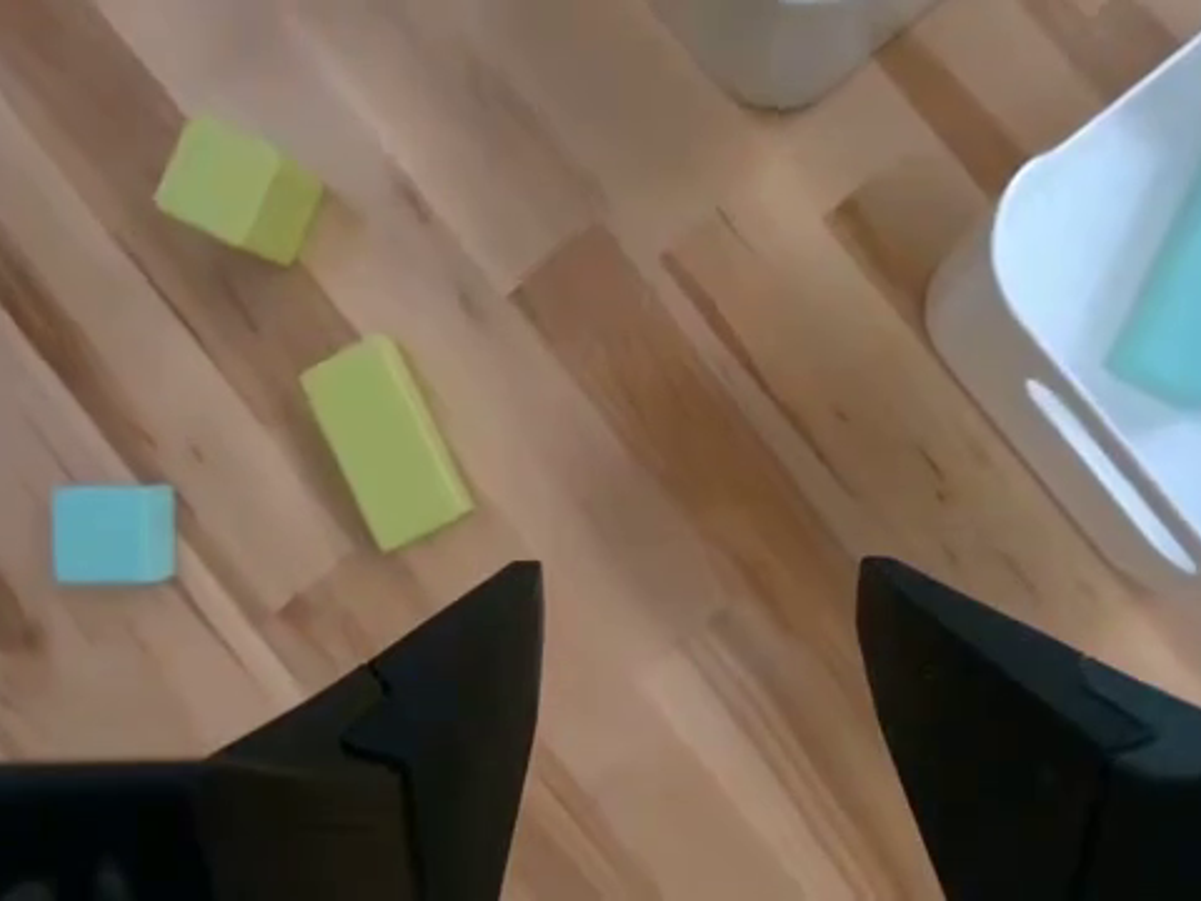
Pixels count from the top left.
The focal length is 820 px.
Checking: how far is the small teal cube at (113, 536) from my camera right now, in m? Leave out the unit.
0.251
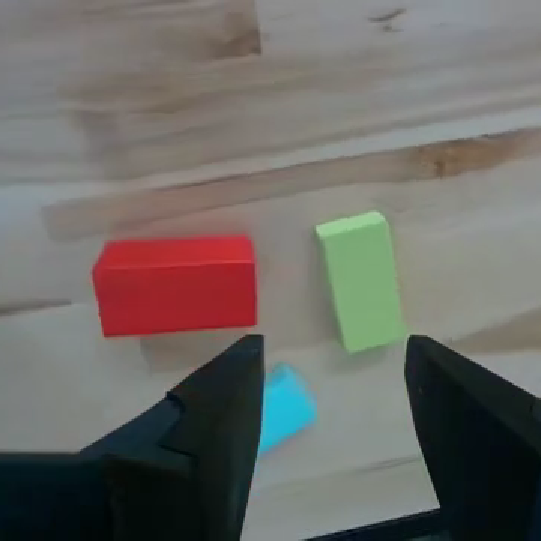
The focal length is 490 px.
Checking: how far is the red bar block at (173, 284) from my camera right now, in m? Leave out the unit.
0.185
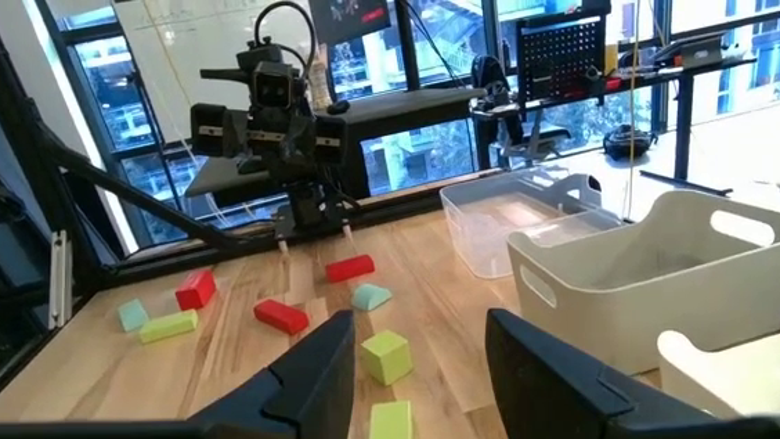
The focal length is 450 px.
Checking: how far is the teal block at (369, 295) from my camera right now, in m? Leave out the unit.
0.508
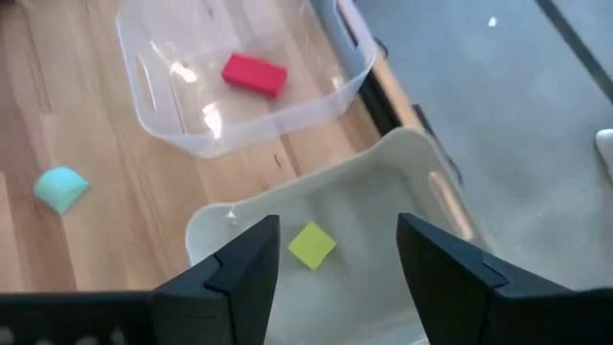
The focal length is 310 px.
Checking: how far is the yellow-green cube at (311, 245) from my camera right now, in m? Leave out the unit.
0.266
